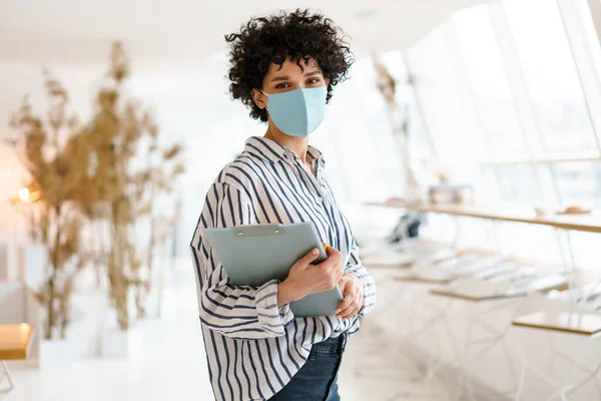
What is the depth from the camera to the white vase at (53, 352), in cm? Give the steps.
Edge pixels: (38, 353), (72, 353)
True size across the view ≈ 27.1 cm
Size in pixels = 72 - 38 = 34 px
Focal length ≈ 650 px
Distance from the camera = focal length × true size / size in pixels = 650 × 27.1 / 34 = 518.1 cm
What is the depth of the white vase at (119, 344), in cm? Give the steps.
Edge pixels: (100, 344), (142, 344)
True size across the view ≈ 34.9 cm
Size in pixels = 142 - 100 = 42 px
Distance from the camera = focal length × true size / size in pixels = 650 × 34.9 / 42 = 540.1 cm
